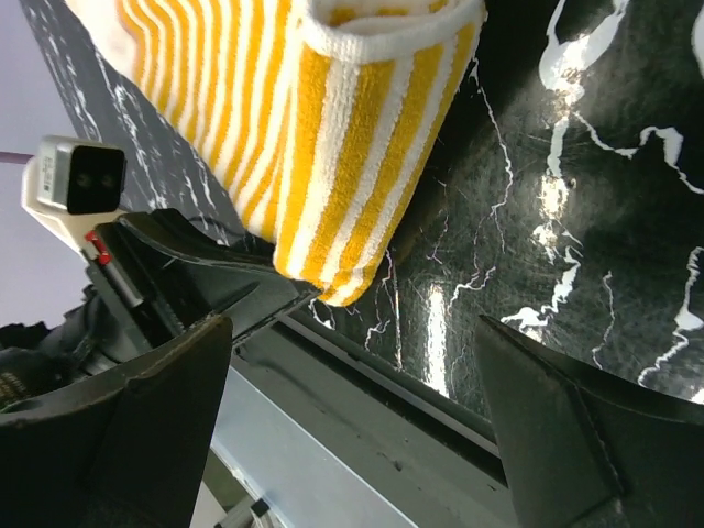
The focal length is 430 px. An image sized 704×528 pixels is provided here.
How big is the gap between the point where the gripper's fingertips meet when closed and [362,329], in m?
0.137

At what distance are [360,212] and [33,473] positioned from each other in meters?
0.133

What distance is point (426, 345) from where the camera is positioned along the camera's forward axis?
24.3cm

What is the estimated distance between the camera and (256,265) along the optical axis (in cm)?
24.3

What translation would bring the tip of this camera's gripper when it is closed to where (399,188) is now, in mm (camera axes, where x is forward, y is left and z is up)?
(18, -19, 50)

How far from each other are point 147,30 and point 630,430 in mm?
313

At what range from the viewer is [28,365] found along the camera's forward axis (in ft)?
0.785

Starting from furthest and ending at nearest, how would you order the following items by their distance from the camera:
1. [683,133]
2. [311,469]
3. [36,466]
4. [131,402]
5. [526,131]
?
[311,469], [526,131], [683,133], [131,402], [36,466]

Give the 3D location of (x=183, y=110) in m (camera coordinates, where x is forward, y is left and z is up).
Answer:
(0.258, 0.105, 0.095)

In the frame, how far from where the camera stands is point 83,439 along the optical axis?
6.8 centimetres

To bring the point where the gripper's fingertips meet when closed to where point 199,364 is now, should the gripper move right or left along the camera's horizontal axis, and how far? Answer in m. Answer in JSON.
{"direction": "left", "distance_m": 0.041}

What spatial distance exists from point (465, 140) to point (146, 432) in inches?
5.70

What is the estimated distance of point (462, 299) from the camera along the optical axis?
208mm

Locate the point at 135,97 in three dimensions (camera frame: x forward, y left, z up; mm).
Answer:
(391, 202, 157)

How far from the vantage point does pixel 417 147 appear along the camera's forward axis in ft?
0.501

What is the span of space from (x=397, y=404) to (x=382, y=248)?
0.147 metres

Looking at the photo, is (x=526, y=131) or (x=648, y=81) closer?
(x=648, y=81)

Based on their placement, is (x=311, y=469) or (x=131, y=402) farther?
(x=311, y=469)

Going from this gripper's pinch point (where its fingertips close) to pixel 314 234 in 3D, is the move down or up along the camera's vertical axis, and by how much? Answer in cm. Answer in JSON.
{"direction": "up", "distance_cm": 3.4}

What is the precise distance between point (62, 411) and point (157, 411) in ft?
0.086

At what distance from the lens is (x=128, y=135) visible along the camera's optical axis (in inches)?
17.79

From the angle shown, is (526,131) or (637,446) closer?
(637,446)

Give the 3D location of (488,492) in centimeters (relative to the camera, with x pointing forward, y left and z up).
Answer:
(25.9, -8.0, -13.6)

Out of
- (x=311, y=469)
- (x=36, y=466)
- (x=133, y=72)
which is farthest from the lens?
(x=311, y=469)

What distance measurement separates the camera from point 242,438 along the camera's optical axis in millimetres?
669

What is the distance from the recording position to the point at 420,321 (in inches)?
9.38

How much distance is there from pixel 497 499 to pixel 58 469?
256 mm
